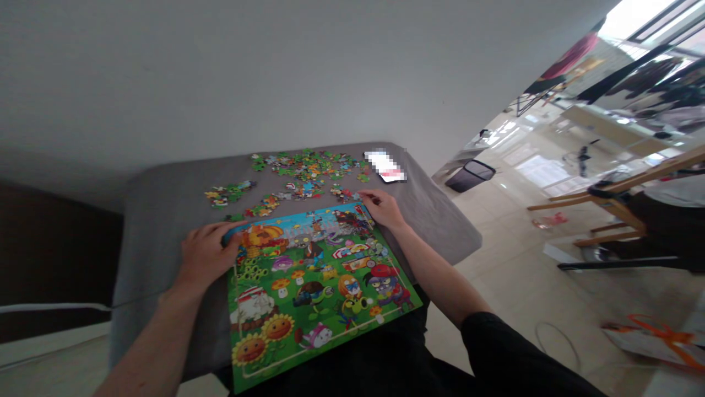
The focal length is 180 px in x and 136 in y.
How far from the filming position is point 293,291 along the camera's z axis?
0.977ft

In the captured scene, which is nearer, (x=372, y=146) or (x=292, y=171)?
(x=292, y=171)

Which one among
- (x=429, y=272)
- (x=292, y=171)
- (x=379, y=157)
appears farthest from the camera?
(x=379, y=157)

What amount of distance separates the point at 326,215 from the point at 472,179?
4.314ft

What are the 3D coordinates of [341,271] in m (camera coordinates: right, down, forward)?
(-0.030, 0.181, 0.332)

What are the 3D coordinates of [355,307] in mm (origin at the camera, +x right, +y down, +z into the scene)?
(-4, 244, 299)

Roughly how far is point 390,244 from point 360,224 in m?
0.086

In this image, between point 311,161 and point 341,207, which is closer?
point 341,207

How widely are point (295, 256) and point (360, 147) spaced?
44.0 centimetres

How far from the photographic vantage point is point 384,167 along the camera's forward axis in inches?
20.36

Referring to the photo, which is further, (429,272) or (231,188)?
(231,188)

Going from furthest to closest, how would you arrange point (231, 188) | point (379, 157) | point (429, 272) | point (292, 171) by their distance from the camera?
point (379, 157), point (292, 171), point (231, 188), point (429, 272)

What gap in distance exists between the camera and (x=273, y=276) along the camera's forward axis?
0.308 metres

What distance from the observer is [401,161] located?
523mm

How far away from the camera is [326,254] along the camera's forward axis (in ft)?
1.139

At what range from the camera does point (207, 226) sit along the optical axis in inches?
12.09

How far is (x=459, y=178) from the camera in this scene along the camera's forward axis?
1.347 meters

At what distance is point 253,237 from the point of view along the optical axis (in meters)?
0.340

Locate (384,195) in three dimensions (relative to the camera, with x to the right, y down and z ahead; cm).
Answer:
(5.8, -1.2, 37.4)

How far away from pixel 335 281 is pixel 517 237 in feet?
4.946

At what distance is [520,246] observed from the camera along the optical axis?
122.4 cm

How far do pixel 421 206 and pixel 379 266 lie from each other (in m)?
0.231

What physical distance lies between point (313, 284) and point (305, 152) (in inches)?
16.71
